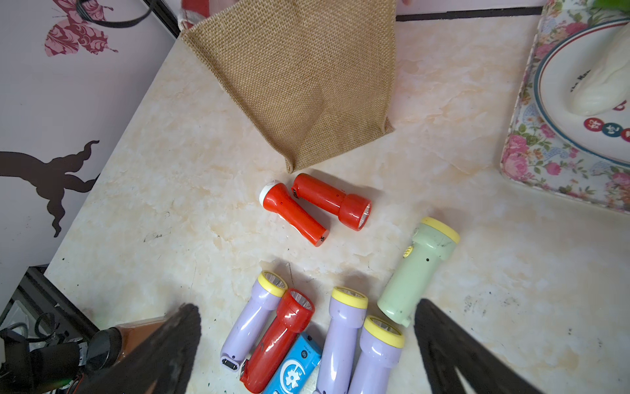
1. If the goal is alignment with the white plate located at [556, 66], is the correct sideways move for the gripper right or left?
A) right B) left
A)
2. So in this frame, is the gripper off to the right or the left of the lilac flashlight located at [270, 286]?
A) left B) right
B)
3. With the floral tray located at [543, 163] as the goal, is the required motion of the green flashlight located at [436, 238] to the left or to the right in the image?
A) right B) left
A)
4. Tell me if the white plate located at [556, 66] is up or down from the lilac flashlight located at [270, 286] in this photo.
A) down B) up
B)
